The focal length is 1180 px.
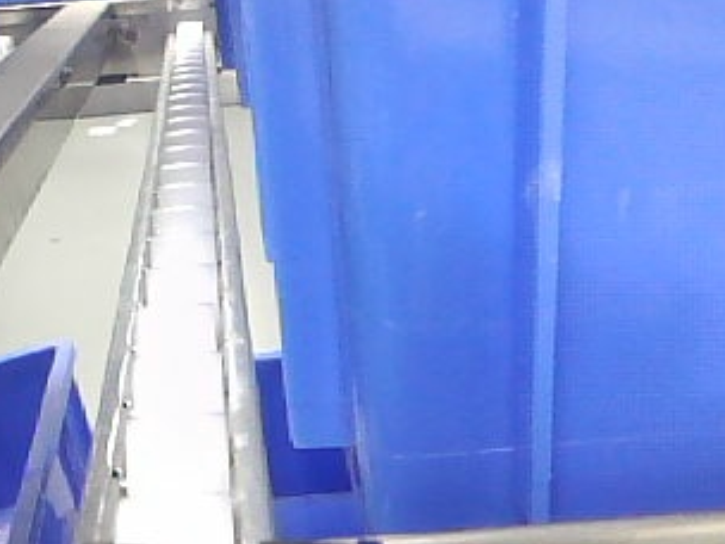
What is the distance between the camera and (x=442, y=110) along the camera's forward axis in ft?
0.612

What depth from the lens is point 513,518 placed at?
0.705 ft

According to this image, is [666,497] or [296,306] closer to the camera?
[666,497]

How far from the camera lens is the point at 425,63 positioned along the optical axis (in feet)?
0.602

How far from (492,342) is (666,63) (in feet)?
0.169

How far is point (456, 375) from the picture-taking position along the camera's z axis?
20.4 centimetres

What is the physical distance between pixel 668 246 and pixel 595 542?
0.052 metres

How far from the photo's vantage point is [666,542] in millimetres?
172

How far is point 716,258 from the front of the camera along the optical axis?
20.0 cm

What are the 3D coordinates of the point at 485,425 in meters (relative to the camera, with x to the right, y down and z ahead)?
(0.021, 0.027, 0.208)

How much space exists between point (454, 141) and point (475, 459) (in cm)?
5.8

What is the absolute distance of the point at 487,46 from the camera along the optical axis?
7.20 inches

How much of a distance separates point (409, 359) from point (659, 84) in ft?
0.193

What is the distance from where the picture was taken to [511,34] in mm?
183

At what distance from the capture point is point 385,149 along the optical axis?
18.9 cm

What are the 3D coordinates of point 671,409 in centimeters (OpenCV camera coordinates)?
(5.2, 2.4, 21.0)

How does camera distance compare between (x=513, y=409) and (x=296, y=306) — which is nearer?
(x=513, y=409)

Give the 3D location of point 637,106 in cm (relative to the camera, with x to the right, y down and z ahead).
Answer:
(4.1, -2.5, 18.8)

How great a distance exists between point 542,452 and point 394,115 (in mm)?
66

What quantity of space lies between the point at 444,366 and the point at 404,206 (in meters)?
0.029
